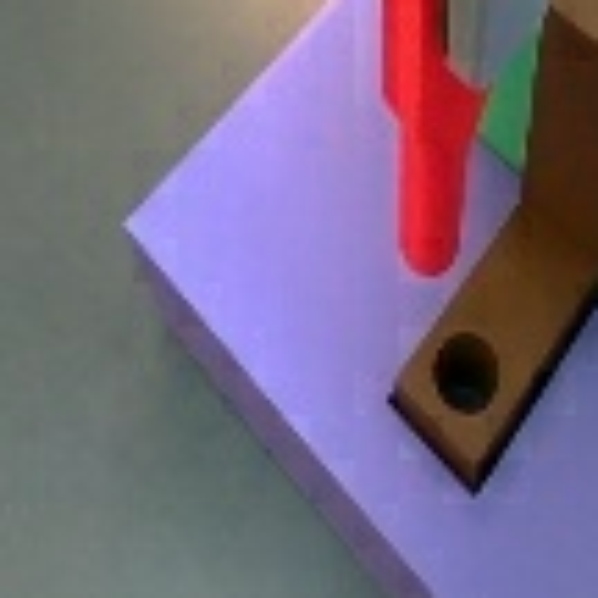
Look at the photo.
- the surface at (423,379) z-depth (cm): 25.2
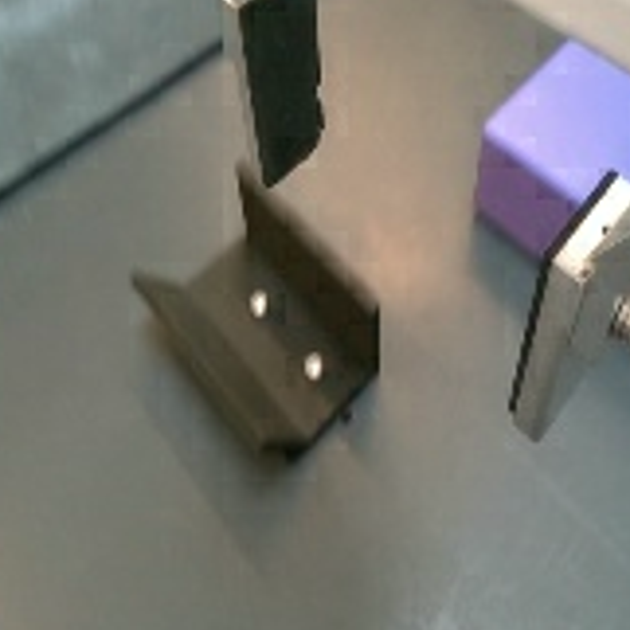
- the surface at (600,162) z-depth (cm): 35.8
